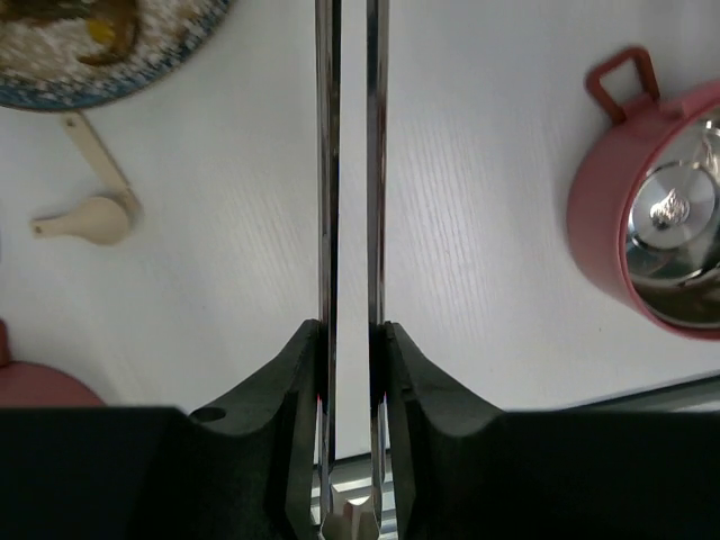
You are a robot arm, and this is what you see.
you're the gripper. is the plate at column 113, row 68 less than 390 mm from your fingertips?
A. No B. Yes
B
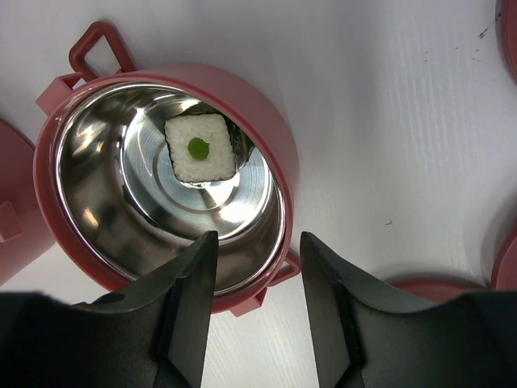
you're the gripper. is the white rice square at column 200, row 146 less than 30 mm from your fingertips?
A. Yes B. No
B
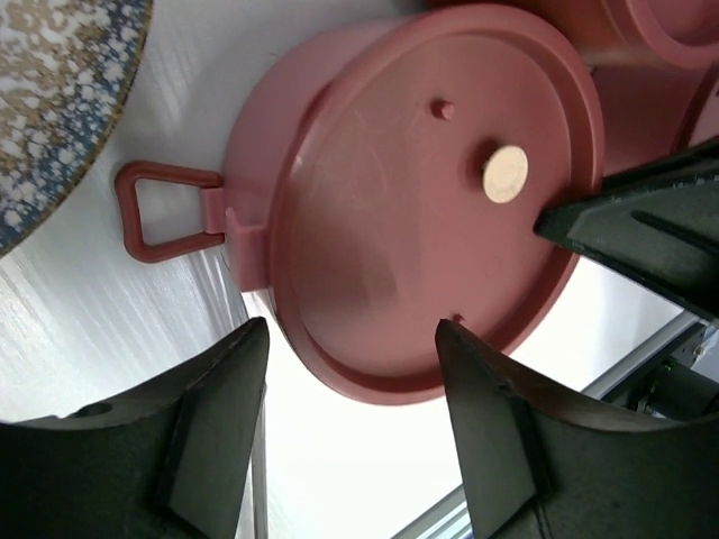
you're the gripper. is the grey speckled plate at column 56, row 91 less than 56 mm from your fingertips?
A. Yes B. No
B
